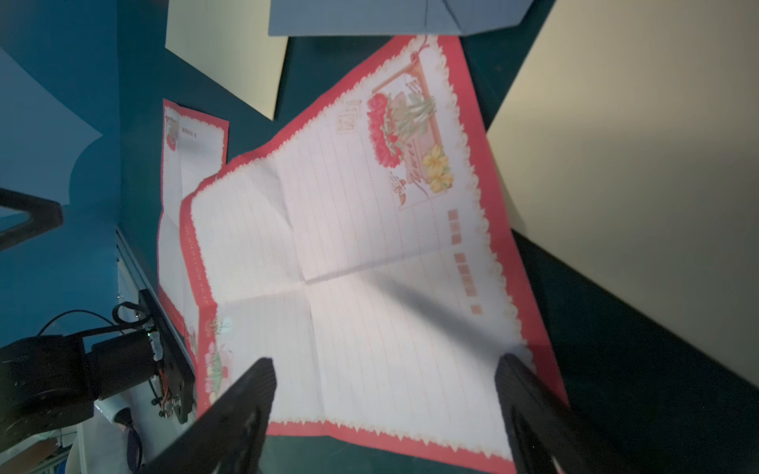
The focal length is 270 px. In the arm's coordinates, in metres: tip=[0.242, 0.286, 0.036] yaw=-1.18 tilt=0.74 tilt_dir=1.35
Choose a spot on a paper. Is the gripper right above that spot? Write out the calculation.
Paper: at (299, 17)
Going straight down, the gripper lands at: (419, 343)
Error right in the picture ≈ -0.064 m
Error up in the picture ≈ 0.145 m
Picture right, in the arm's axes = (cos(yaw), sin(yaw)) = (cos(-1.18), sin(-1.18)) = (0.381, -0.925)
Picture up, in the arm's axes = (-sin(yaw), cos(yaw)) = (0.925, 0.381)
Move = error right * picture right + error up * picture up = -0.064 * (0.381, -0.925) + 0.145 * (0.925, 0.381) = (0.110, 0.114) m
Goal = tip + move = (0.242, 0.286) + (0.110, 0.114) = (0.352, 0.400) m
Length of the move = sqrt(0.110^2 + 0.114^2) = 0.158 m
Lined up (within 0.02 m)? 0.158 >= 0.02, so no
